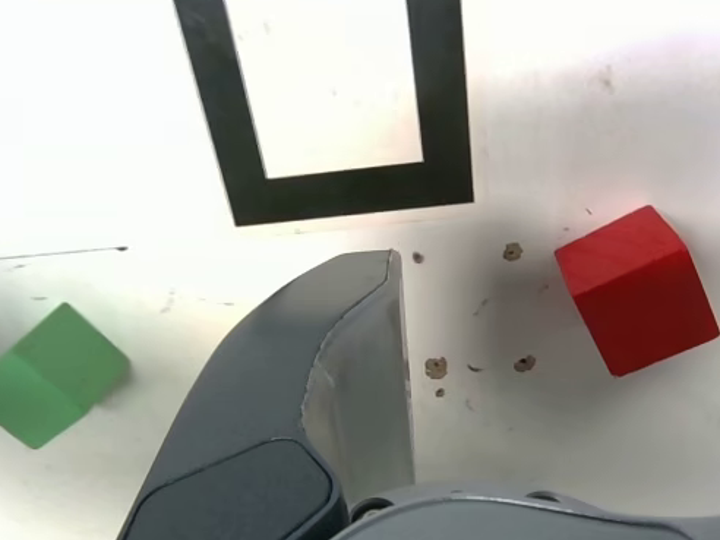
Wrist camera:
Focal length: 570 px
[INFO] object width the red cube seen at (635, 309): 39 mm
[INFO] distance from camera to the green cube seen at (46, 373): 232 mm
[INFO] the green cube seen at (46, 373) distance from the red cube seen at (635, 309): 230 mm
